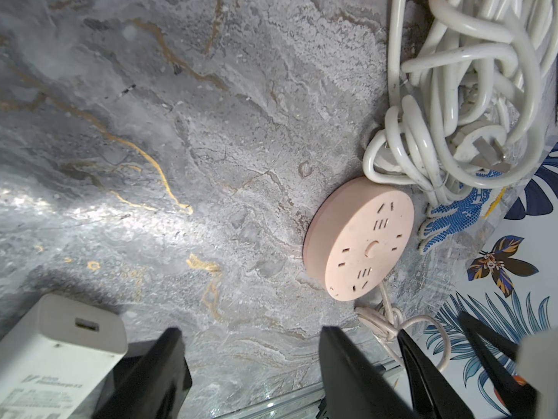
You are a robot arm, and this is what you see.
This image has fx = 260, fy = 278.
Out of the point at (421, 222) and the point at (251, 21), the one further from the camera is the point at (421, 222).
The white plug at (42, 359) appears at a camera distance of 10.0 centimetres.
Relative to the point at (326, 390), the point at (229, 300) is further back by 10.3 centimetres.
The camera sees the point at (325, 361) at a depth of 9.3 centimetres.
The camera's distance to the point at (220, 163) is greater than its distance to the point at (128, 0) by 5.3 centimetres.
